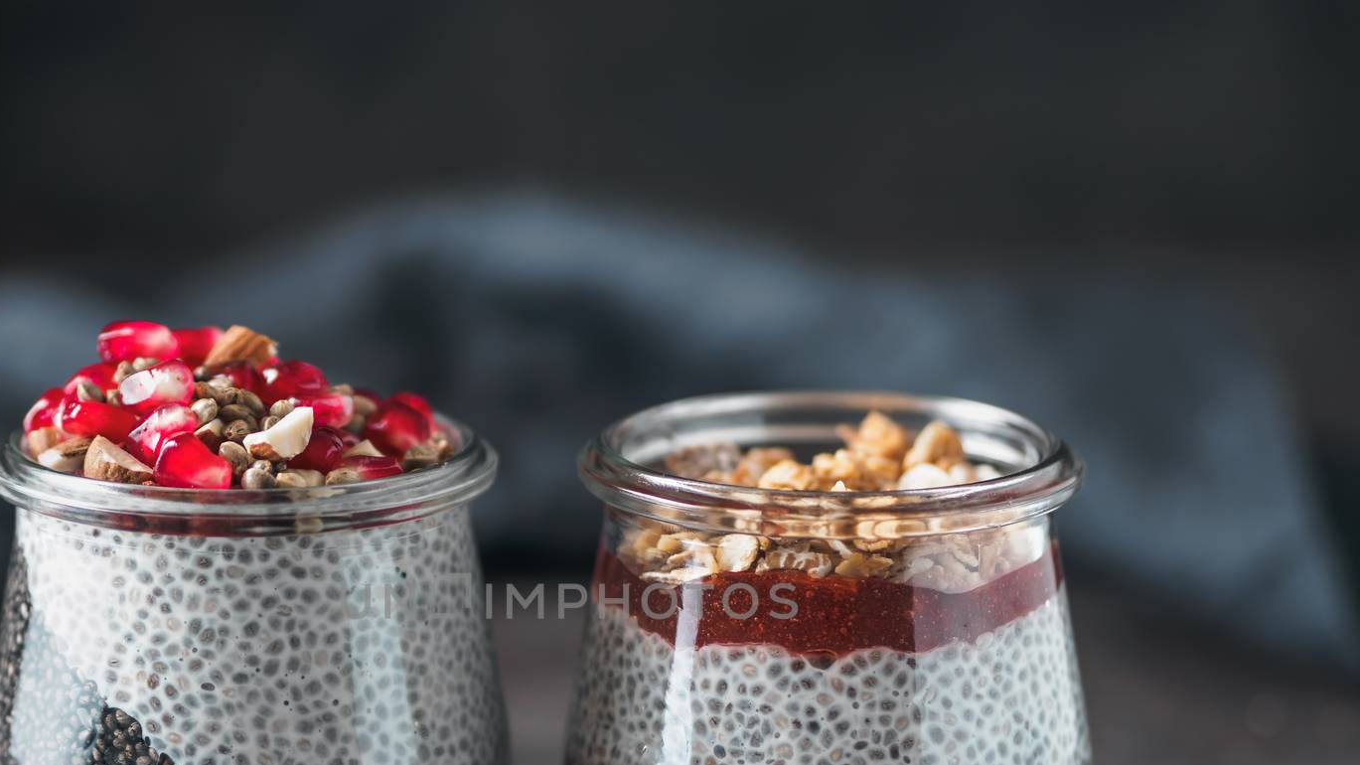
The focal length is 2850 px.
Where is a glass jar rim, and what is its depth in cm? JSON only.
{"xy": [247, 501], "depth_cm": 37.4}
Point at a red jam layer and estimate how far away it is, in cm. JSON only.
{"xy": [825, 608], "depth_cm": 38.0}
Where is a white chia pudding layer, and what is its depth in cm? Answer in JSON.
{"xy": [830, 725], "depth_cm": 38.2}
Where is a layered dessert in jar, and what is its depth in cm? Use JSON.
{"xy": [241, 698], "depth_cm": 38.0}
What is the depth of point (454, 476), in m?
0.391
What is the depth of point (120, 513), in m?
0.376
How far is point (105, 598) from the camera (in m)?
0.381
